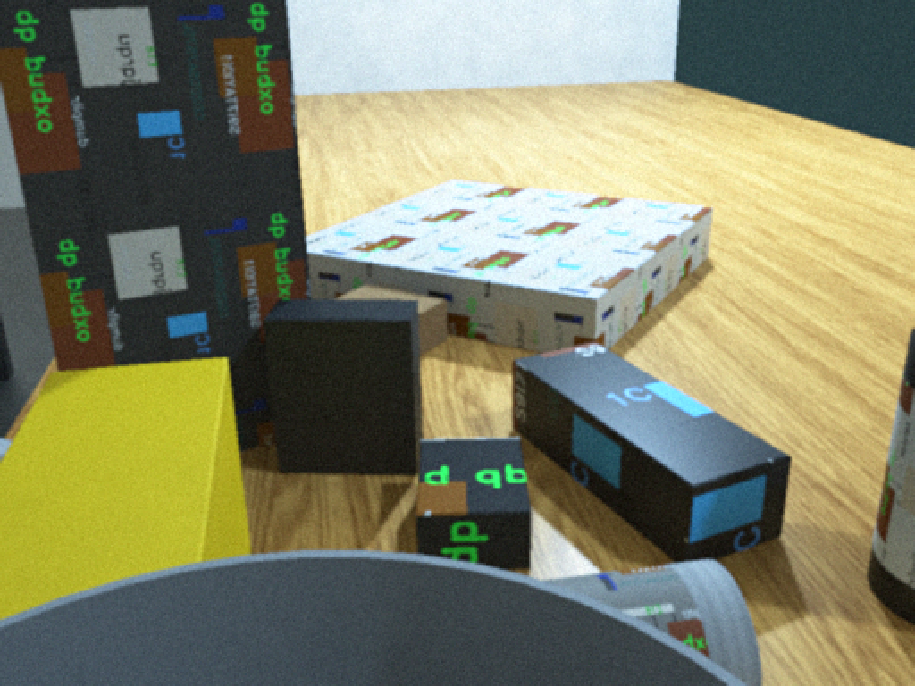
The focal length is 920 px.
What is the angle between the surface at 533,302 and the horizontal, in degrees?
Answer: 90°
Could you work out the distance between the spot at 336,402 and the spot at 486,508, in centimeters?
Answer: 10.0 cm
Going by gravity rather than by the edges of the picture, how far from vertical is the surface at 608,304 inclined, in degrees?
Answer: 1°
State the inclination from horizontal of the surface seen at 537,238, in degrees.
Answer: 0°
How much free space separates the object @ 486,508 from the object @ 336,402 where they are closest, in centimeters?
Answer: 1.3 cm
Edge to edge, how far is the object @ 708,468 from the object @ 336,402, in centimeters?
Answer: 4.9 cm
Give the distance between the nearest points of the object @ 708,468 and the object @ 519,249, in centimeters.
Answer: 6.2 cm
